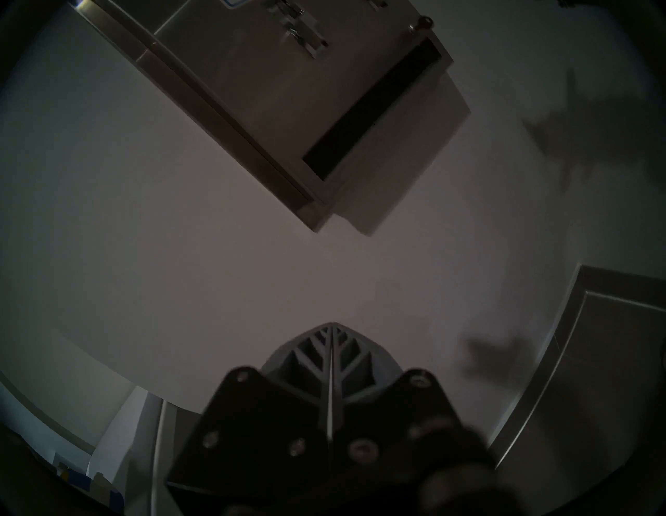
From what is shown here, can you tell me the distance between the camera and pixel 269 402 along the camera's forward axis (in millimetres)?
69

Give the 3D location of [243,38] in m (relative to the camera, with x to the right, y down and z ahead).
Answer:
(-0.088, -0.219, 0.214)

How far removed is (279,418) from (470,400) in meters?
0.668

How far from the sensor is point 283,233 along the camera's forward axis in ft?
1.031

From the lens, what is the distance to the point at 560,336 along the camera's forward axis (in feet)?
2.456

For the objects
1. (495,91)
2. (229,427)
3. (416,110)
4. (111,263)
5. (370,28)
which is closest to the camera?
(229,427)

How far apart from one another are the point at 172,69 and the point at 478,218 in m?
0.522

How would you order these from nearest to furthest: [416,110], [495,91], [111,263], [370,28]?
[111,263] → [370,28] → [416,110] → [495,91]

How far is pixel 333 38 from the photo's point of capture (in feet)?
0.860

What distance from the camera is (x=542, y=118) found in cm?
50.3

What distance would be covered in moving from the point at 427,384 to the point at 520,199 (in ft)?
2.088

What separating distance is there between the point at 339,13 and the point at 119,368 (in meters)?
0.500

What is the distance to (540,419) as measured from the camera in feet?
2.289

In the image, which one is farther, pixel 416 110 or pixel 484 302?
pixel 484 302

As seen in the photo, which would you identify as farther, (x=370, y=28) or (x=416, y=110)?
(x=416, y=110)

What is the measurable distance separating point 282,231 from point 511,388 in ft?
2.576

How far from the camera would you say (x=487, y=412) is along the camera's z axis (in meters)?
0.602

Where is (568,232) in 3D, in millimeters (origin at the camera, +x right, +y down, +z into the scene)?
(749, -83, 690)

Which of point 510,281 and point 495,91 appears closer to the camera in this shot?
point 495,91

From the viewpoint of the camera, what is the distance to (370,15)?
27.6 cm

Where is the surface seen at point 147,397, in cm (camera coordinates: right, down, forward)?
(-24.6, 18.3, 29.1)

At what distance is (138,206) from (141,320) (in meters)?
0.125

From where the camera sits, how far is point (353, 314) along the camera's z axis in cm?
37.6
